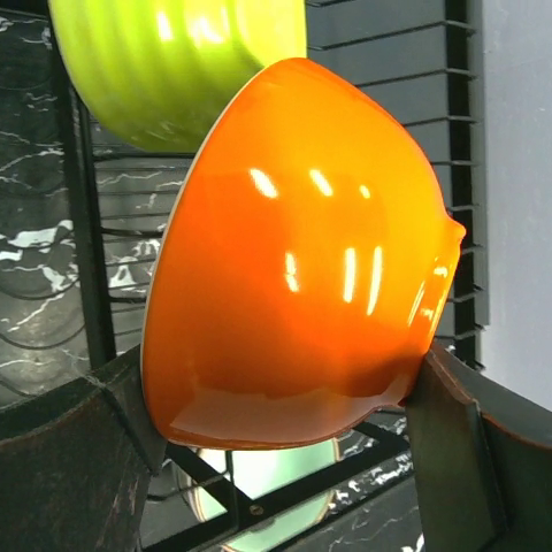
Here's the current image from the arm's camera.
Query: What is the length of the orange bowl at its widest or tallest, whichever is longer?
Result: 9.2 centimeters
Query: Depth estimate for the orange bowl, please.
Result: 10.2 centimeters
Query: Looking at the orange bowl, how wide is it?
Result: 6.5 centimeters
